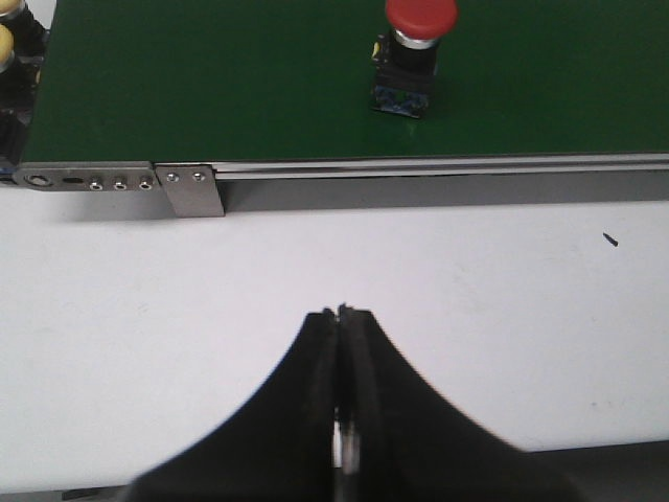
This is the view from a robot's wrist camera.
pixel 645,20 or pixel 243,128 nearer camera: Pixel 243,128.
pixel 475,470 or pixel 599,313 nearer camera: Pixel 475,470.
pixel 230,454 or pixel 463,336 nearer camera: Pixel 230,454.
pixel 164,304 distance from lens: 34.0 cm.
